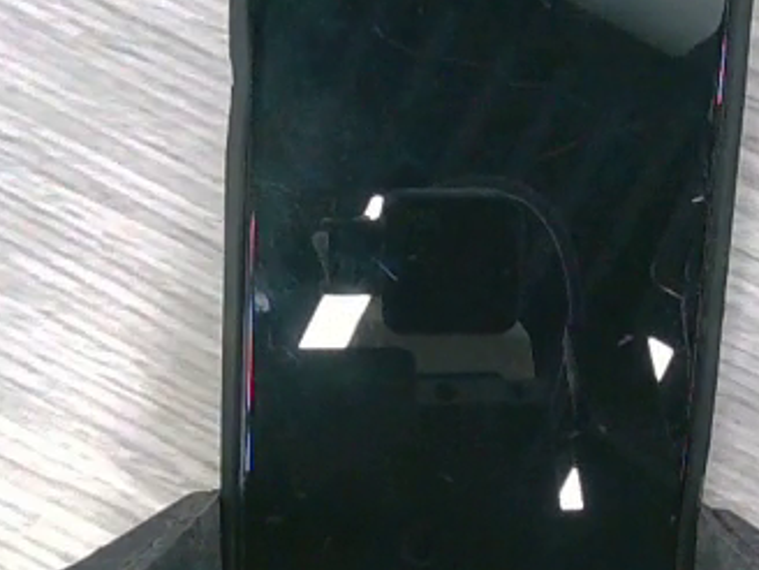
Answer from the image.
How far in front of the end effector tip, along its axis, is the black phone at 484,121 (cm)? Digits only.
4.5

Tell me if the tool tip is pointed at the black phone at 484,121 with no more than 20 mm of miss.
No

